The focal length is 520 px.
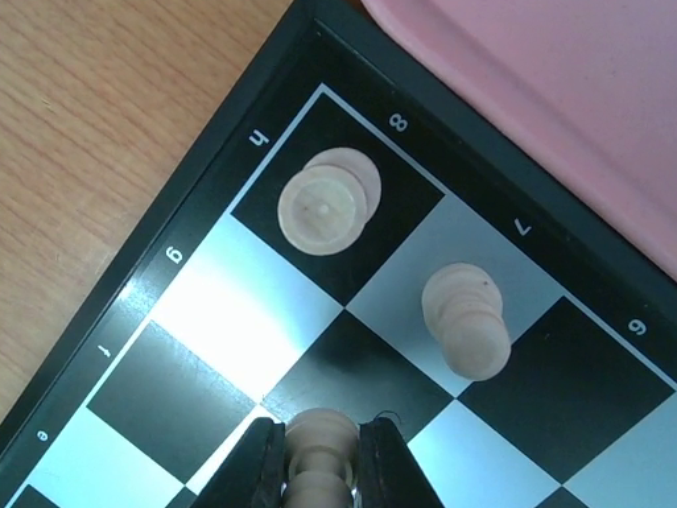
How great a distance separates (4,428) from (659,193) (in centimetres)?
16.8

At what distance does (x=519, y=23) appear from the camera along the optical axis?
107 millimetres

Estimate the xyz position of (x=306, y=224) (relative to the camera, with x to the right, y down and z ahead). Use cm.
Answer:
(-0.5, -0.4, 7.7)

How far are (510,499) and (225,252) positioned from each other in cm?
8.5

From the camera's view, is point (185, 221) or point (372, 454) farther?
point (185, 221)

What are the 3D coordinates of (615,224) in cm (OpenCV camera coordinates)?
(5.4, -0.6, 10.3)

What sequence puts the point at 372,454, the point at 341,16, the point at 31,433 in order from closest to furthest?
the point at 372,454 → the point at 341,16 → the point at 31,433

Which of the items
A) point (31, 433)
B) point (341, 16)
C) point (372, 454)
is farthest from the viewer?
point (31, 433)

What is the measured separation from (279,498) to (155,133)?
0.294ft

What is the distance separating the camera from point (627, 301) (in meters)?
0.105

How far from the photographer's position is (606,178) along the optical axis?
0.108 metres

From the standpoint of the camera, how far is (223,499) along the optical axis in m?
0.060

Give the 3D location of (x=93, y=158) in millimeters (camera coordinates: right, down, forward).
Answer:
(-62, -24, 127)

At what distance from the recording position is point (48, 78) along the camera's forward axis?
12.4 centimetres

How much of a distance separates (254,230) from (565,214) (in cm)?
6.3

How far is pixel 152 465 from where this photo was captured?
12.7 centimetres

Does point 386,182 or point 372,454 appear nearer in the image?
point 372,454

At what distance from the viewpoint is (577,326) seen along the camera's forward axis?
0.351ft

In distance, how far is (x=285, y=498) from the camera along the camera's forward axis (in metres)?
0.081

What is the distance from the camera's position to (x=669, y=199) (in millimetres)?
112

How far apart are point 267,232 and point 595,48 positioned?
0.253 ft

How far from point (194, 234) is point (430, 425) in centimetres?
6.7

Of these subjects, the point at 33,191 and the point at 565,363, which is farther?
the point at 33,191
